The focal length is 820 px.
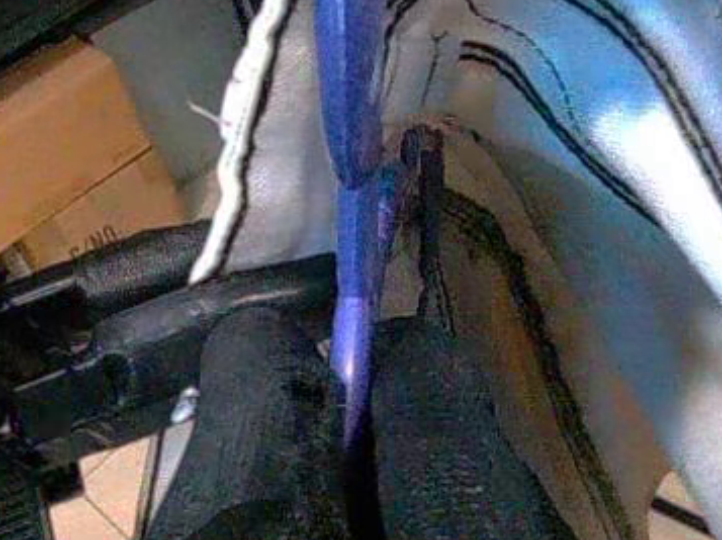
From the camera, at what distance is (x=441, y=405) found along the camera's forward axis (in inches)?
2.92

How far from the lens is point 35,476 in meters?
0.150

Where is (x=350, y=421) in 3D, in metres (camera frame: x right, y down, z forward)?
(-0.001, 0.014, 0.075)

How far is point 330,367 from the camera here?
0.080 m

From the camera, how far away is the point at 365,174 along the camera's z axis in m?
0.076

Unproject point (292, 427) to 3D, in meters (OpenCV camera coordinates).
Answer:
(-0.006, 0.014, 0.070)

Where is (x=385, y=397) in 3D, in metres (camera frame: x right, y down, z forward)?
(0.002, 0.012, 0.076)

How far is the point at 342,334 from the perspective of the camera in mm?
80

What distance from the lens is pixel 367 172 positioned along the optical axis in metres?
0.076

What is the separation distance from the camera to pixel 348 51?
0.234 ft

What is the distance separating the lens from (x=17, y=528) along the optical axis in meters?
0.145

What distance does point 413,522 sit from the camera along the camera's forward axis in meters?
0.063
